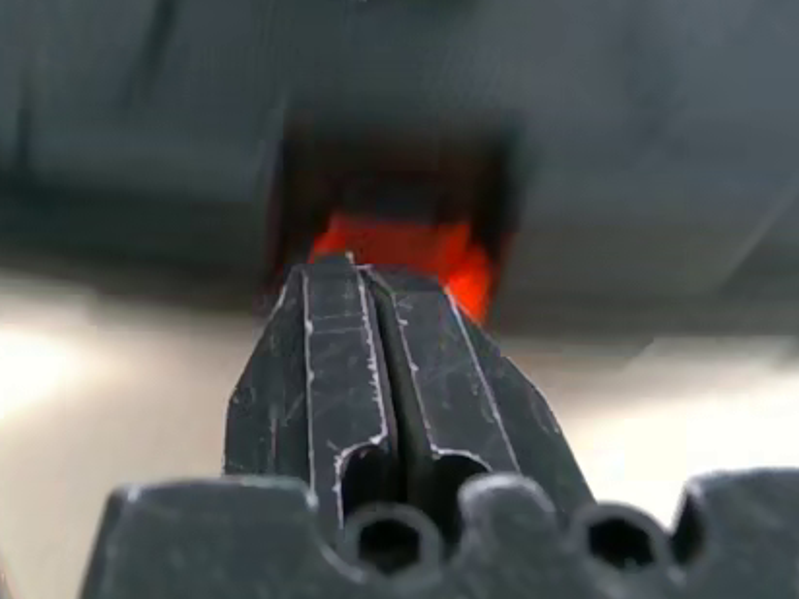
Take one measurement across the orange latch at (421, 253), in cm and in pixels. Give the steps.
Actual span ≈ 3.0 cm
Opposite edges: (328, 219), (493, 280)
Apparent span = √((493 − 328)² + (280 − 219)²) = 176 px
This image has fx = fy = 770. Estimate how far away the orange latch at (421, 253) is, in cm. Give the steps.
Depth = focal length × actual span / apparent span = 770 × 3.0 / 176 = 13.1 cm
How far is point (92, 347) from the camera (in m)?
0.163
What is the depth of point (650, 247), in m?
0.121
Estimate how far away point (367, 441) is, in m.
0.061
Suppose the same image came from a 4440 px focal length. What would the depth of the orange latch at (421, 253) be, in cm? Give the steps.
Depth = focal length × actual span / apparent span = 4440 × 3.0 / 176 = 75.7 cm
